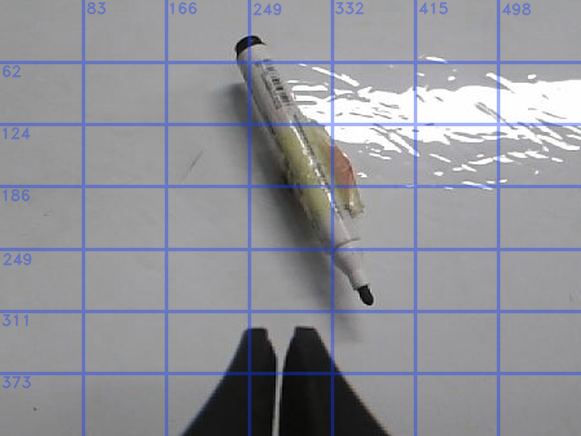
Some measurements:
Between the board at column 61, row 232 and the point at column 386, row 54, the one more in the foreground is the board at column 61, row 232.
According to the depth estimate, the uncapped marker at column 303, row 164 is 0.26 metres from the camera.
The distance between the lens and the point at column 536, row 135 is 0.30 metres.
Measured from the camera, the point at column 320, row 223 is 0.26 metres away.
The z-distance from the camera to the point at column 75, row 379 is 0.25 metres.
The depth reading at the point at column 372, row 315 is 0.27 metres.
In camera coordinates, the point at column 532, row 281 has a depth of 0.28 metres.
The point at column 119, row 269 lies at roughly 0.27 metres from the camera.
